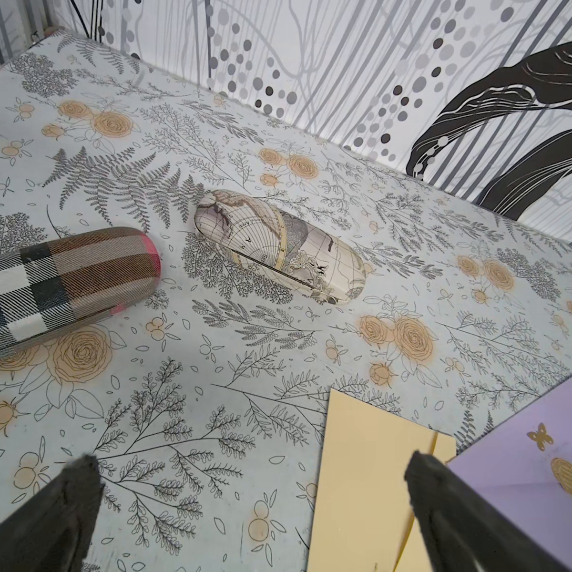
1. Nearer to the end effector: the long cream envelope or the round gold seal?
long cream envelope
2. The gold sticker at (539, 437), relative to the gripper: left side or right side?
right
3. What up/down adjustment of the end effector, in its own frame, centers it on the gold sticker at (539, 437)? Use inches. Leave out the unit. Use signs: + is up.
-5.8
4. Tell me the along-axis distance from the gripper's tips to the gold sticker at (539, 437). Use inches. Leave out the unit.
5.2
